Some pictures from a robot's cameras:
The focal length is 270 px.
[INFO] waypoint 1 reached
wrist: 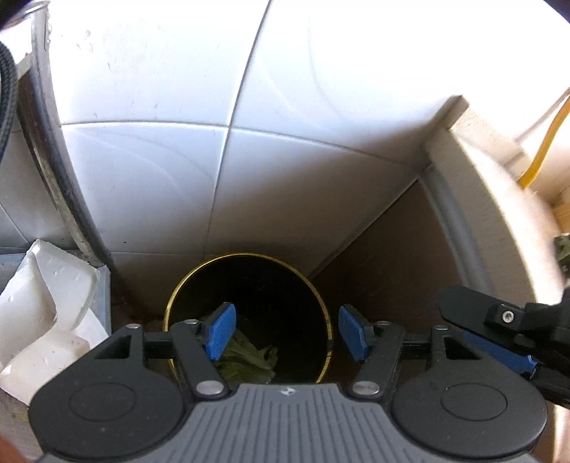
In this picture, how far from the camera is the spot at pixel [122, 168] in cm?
22.0
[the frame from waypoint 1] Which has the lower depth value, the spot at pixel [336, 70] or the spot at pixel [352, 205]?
spot at pixel [336, 70]
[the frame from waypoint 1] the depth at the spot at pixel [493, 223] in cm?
17.9
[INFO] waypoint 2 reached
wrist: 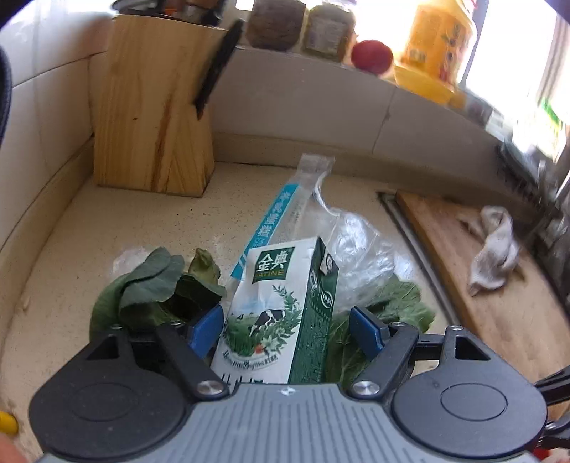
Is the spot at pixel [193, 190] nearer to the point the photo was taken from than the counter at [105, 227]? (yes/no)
no
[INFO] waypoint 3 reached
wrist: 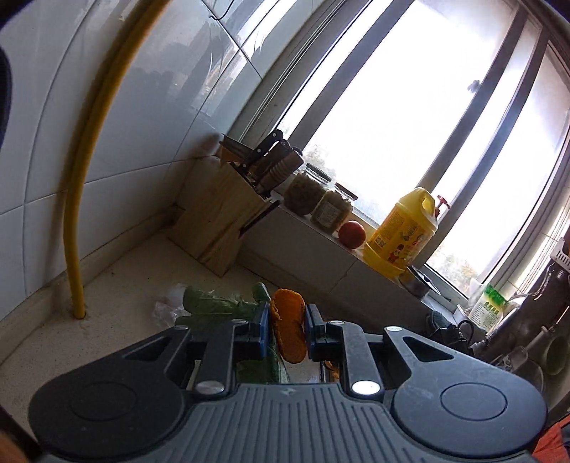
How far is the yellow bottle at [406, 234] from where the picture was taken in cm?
61.6
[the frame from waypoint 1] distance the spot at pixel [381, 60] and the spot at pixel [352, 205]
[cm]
19.4
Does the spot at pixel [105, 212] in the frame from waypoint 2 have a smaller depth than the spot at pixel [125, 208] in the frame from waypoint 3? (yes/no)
yes
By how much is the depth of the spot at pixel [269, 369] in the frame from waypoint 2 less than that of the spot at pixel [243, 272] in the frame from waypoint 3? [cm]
51.8
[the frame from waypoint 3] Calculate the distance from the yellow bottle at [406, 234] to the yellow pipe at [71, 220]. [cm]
66.7
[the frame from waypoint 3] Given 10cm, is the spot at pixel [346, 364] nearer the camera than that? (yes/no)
yes
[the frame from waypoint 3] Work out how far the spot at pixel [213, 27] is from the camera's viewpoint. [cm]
26.9
